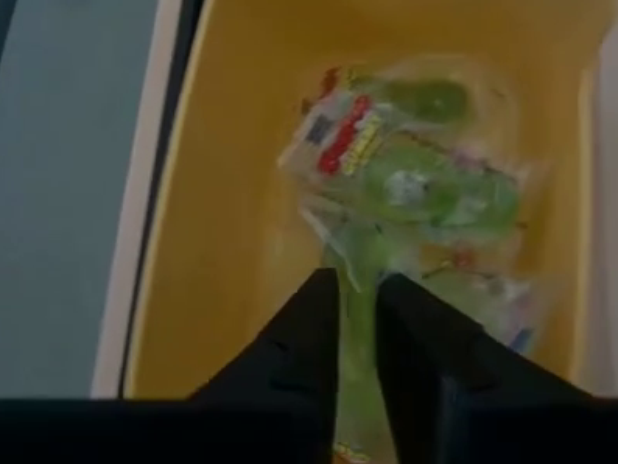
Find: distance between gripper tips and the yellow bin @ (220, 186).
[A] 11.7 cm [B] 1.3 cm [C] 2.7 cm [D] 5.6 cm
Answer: D
